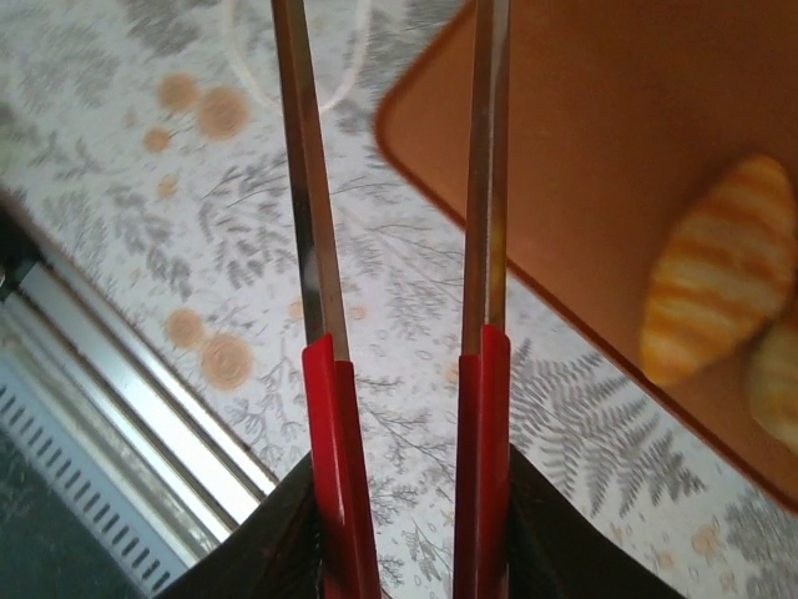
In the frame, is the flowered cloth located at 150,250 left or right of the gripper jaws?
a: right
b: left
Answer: b
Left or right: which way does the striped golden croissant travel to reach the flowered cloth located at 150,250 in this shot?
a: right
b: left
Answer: b
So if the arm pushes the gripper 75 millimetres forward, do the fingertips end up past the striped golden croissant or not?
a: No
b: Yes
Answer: a
